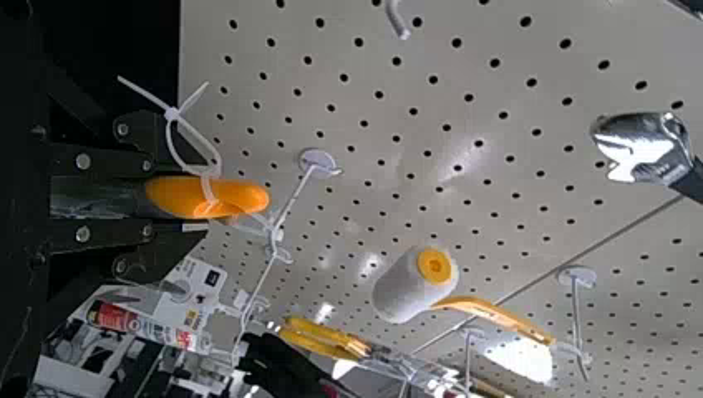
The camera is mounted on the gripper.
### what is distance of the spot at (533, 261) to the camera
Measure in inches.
about 14.3 inches

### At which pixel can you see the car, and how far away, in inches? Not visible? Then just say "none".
none

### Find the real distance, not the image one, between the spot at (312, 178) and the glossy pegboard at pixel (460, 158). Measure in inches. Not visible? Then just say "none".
about 5.4 inches

